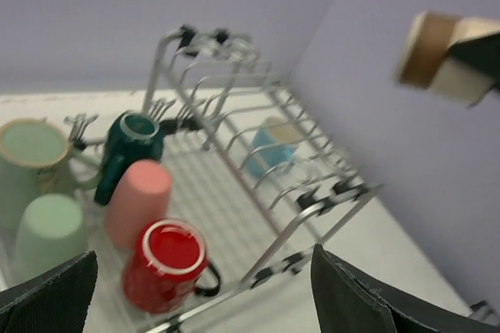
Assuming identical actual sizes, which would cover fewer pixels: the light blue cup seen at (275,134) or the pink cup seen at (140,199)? the light blue cup
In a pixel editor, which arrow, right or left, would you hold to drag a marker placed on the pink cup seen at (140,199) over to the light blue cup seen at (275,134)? right
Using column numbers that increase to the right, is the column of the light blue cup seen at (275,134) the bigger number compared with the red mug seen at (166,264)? yes
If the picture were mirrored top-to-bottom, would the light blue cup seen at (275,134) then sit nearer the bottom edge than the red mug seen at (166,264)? yes
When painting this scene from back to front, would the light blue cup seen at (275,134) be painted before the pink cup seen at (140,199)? yes
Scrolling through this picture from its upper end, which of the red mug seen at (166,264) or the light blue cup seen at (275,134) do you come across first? the light blue cup
